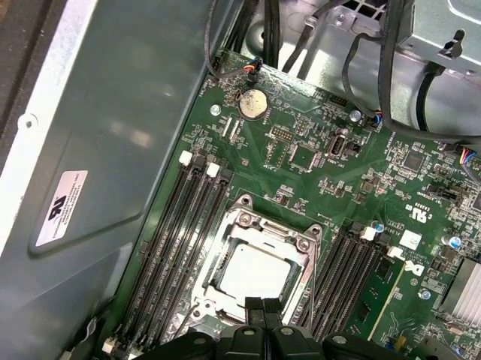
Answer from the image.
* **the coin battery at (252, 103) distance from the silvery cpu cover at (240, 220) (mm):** 84
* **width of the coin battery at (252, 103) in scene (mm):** 20
